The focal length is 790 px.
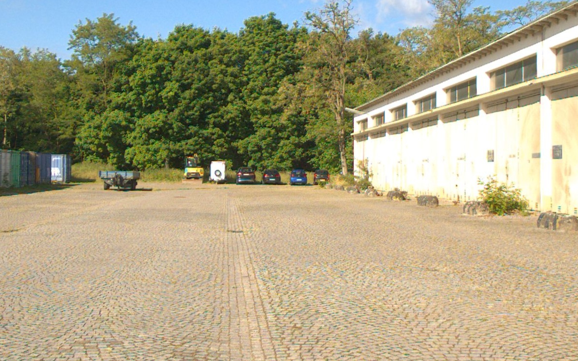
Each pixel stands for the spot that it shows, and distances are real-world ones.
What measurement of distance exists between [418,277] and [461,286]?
3.30 feet

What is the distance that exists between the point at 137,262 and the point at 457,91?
23946 mm

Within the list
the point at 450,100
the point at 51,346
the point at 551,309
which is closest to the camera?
the point at 51,346

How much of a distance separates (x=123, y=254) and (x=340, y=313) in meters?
6.91

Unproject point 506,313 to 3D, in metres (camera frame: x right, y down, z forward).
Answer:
(2.22, 1.30, 8.28)

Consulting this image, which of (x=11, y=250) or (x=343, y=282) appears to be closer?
(x=343, y=282)

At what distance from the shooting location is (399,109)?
152 ft

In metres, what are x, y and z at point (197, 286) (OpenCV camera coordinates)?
(-1.24, 1.36, 10.69)

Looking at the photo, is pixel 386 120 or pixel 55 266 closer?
pixel 55 266

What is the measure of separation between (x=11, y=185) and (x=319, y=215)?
32.6 m

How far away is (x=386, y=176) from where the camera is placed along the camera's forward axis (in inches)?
1918

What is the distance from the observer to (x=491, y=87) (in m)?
30.4

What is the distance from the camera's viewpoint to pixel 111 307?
8.84 m

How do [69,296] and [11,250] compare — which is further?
[11,250]

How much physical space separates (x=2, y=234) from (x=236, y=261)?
8.96m

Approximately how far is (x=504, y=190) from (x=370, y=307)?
1650 cm

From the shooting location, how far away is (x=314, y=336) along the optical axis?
7.44m

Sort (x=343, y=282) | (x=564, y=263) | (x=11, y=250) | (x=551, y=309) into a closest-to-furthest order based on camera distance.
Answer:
(x=551, y=309) → (x=343, y=282) → (x=564, y=263) → (x=11, y=250)

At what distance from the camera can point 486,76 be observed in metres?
30.4

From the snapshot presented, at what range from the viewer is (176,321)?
8271mm

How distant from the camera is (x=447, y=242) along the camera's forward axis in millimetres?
15885

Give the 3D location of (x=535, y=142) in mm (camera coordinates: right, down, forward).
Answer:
(7908, -1150, 25964)

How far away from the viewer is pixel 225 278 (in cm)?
1164
